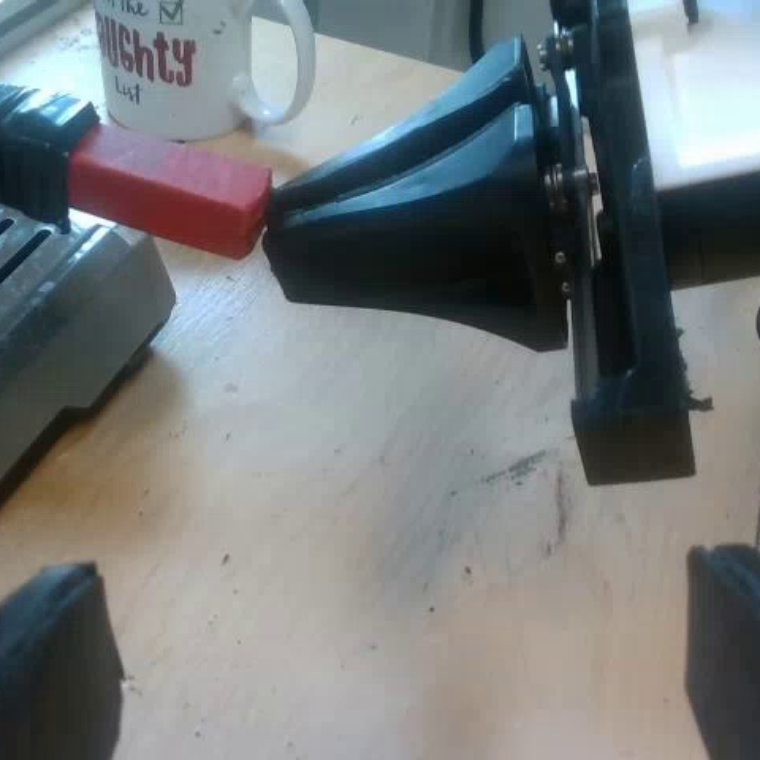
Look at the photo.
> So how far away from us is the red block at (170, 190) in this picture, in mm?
227
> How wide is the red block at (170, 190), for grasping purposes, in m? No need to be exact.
0.02
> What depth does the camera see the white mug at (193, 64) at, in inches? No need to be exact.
19
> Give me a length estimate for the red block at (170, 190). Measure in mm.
47
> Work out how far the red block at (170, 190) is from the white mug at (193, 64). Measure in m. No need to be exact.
0.29
